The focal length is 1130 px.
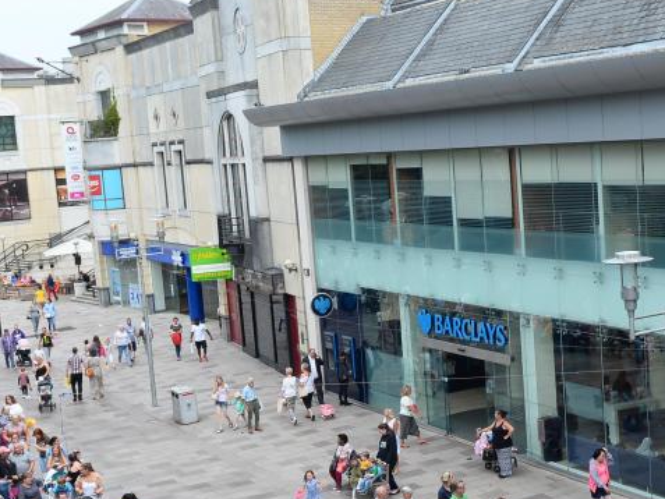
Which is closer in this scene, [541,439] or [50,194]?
[541,439]

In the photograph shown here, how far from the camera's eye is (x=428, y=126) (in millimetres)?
25224

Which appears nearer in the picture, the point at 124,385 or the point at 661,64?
the point at 661,64

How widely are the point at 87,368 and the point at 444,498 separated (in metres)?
19.6

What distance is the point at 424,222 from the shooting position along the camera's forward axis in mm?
26243

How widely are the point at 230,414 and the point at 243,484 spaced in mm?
7184

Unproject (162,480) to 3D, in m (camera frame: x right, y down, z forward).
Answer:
(-3.63, 4.97, 24.79)

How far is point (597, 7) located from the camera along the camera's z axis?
22870 millimetres

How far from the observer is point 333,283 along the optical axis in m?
31.1

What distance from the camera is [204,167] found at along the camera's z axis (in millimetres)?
41391

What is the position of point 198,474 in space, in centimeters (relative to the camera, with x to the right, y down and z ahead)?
(-290, 492, 2507)

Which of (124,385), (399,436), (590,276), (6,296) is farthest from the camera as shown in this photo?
(6,296)

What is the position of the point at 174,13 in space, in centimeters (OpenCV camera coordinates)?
(-723, -1096, 5381)

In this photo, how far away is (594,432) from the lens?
2129 cm

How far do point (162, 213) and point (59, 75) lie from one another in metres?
30.8

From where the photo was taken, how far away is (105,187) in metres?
52.0

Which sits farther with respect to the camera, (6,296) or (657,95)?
(6,296)

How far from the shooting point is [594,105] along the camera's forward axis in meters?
19.9

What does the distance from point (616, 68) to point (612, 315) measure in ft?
15.2

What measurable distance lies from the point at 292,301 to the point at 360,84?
25.5 feet

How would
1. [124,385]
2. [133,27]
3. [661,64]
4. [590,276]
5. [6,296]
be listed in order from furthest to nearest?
[6,296] > [133,27] > [124,385] > [590,276] > [661,64]

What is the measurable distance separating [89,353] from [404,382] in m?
13.8

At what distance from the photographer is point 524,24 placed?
24.9 meters
